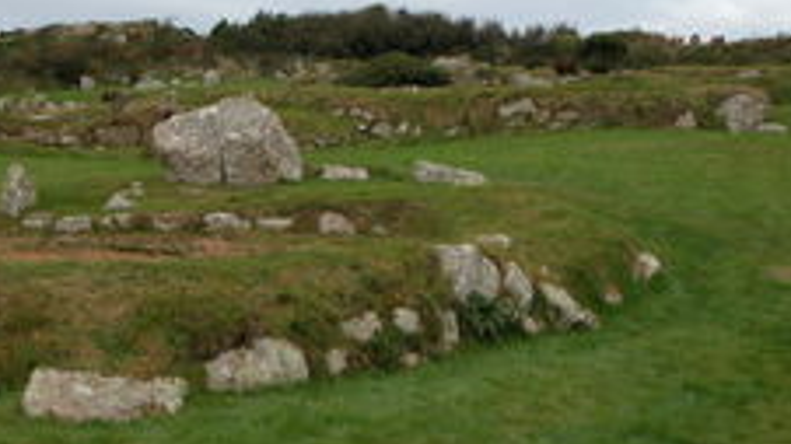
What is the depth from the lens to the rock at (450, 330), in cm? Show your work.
Opposite edges: (449, 309), (448, 353)
Actual span parallel to the image plane ≈ 23.9 cm
Apparent span = √((449 - 448)² + (353 - 309)²) = 44 px
Focal length ≈ 1420 px
Depth = focal length · actual span / apparent span = 1420 · 23.9 / 44 = 771.3 cm
